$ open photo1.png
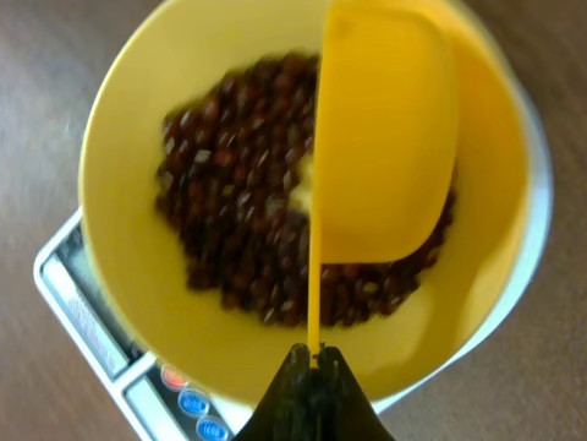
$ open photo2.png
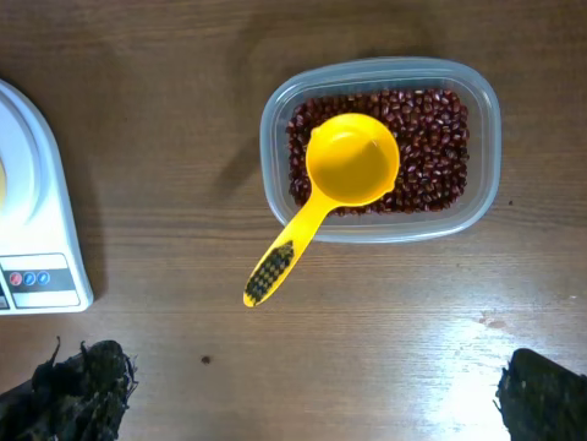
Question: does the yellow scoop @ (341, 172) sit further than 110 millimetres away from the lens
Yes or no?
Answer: Yes

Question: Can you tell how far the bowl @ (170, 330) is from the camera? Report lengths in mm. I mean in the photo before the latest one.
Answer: 129 millimetres

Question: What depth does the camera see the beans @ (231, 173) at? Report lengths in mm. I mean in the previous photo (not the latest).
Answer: 140 millimetres

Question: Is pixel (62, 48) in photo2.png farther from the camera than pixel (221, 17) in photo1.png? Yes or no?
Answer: Yes

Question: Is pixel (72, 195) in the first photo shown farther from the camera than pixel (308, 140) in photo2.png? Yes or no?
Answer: No

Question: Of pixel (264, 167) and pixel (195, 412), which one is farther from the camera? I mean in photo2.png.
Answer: Pixel (195, 412)

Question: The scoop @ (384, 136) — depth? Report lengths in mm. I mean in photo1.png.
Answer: 97 millimetres

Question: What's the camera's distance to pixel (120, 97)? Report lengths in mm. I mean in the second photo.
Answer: 355 millimetres

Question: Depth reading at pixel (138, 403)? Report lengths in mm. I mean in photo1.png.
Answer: 191 millimetres

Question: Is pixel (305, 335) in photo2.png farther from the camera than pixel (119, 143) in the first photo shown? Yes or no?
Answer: Yes

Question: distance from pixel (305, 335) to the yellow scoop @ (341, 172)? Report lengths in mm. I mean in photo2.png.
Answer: 178 millimetres

